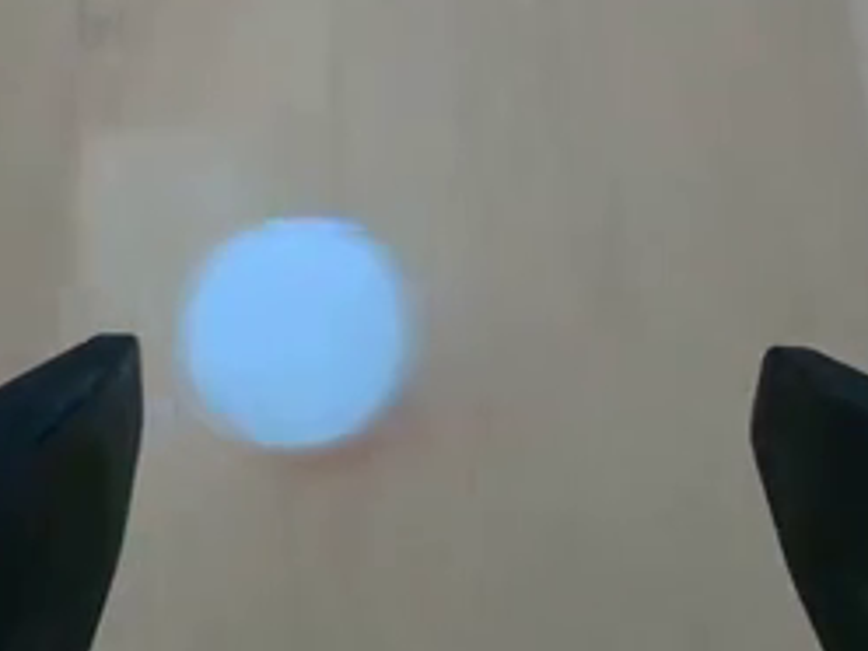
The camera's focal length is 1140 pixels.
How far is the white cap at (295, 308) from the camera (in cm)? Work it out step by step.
Actual span ≈ 2.6 cm
Opposite edges: (295, 218), (295, 449)
Span in pixels = 449 - 218 = 231 px
Distance = focal length · actual span / span in pixels = 1140 · 2.6 / 231 = 12.8 cm
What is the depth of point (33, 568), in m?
0.08
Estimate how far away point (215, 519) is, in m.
0.18
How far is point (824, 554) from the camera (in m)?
0.09
